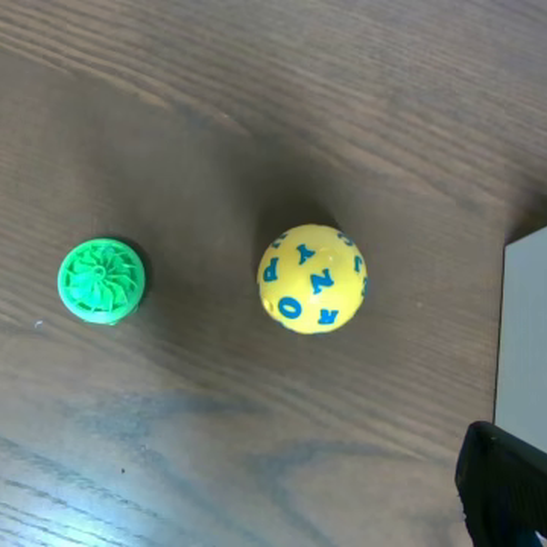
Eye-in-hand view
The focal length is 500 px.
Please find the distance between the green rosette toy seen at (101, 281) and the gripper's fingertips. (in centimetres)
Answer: Looks like 21.1 centimetres.
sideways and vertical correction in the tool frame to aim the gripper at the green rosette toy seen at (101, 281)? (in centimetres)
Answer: Move 6.8 centimetres to the left and 6.1 centimetres down.
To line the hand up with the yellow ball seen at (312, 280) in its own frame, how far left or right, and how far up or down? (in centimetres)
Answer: The alignment correction needed for the yellow ball seen at (312, 280) in the tool frame is 5.2 centimetres to the right and 5.0 centimetres down.
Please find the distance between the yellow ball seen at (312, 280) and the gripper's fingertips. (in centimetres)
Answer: Looks like 18.4 centimetres.
